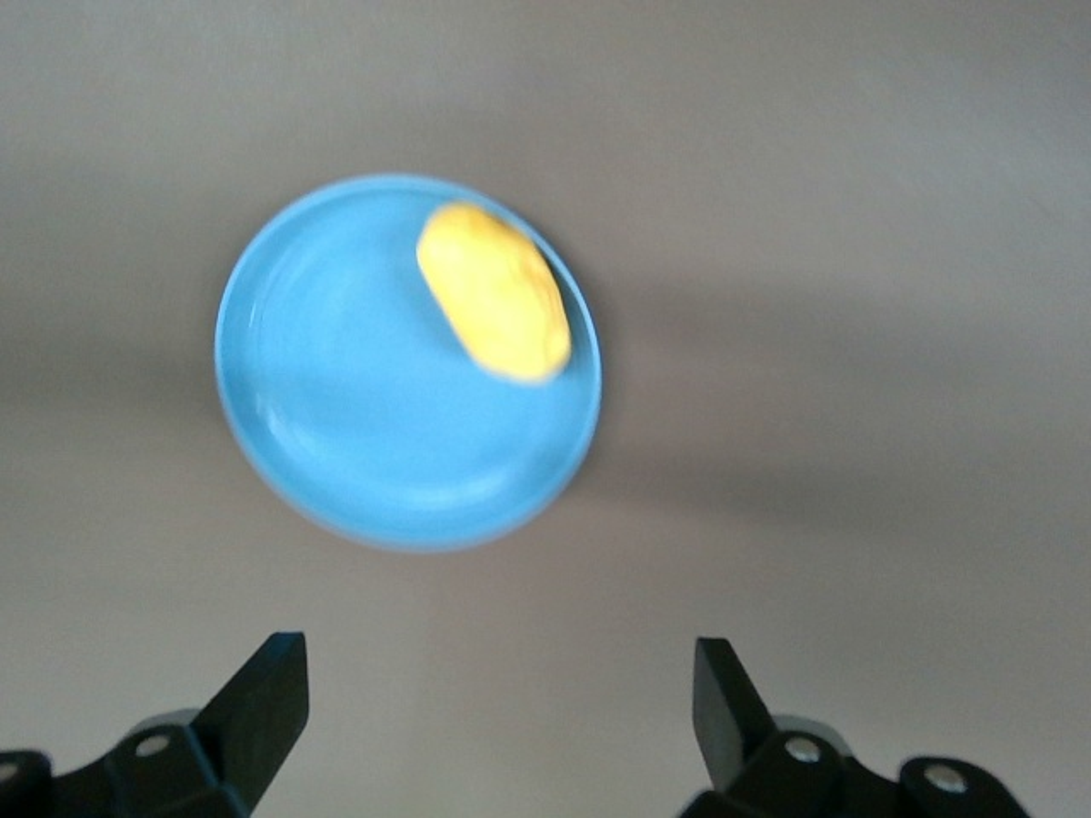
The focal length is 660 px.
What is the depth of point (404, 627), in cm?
42.3
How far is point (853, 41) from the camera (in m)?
0.310
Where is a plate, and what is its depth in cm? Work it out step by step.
Location: (362, 409)
Edges: (215, 362), (600, 362)
Size in the image = 600 − 215 = 385 px
Physical size ≈ 20.1 cm
Distance from the camera = focal length × physical size ÷ size in the image = 660 × 20.1 ÷ 385 = 34.5 cm
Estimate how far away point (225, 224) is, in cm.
33.8
